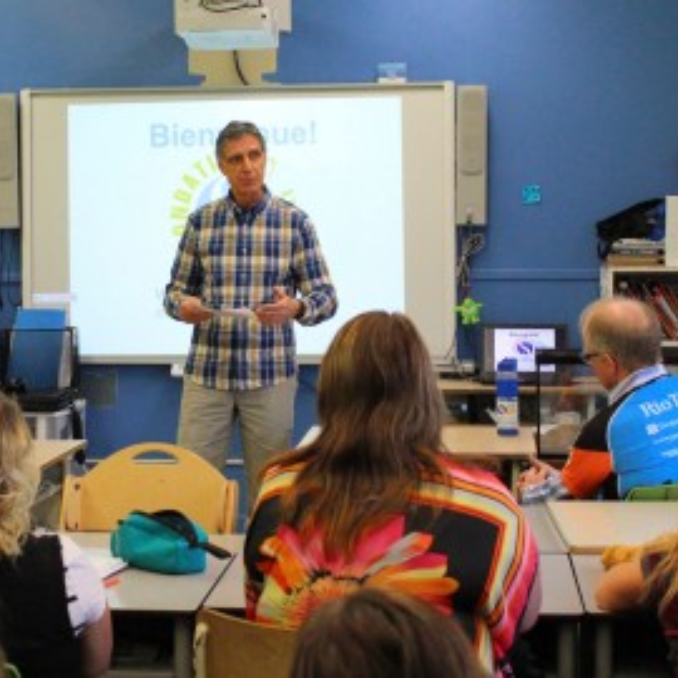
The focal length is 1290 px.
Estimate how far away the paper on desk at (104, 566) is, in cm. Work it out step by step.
Edge pixels: (90, 548), (107, 579)
Real span ≈ 8.4 cm
Span in pixels = sqrt((107 - 90)^2 + (579 - 548)^2) = 35 px
Distance = focal length * real span / span in pixels = 1290 * 8.4 / 35 = 309.6 cm
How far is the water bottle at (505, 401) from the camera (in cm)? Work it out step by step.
Edge pixels: (507, 357), (506, 435)
Real span ≈ 31.9 cm
Span in pixels = sqrt((507 - 506)^2 + (435 - 357)^2) = 78 px
Distance = focal length * real span / span in pixels = 1290 * 31.9 / 78 = 527.6 cm
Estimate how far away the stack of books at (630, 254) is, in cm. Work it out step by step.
Edge pixels: (607, 252), (663, 252)
Real span ≈ 28.3 cm
Span in pixels = 663 - 607 = 56 px
Distance = focal length * real span / span in pixels = 1290 * 28.3 / 56 = 651.9 cm
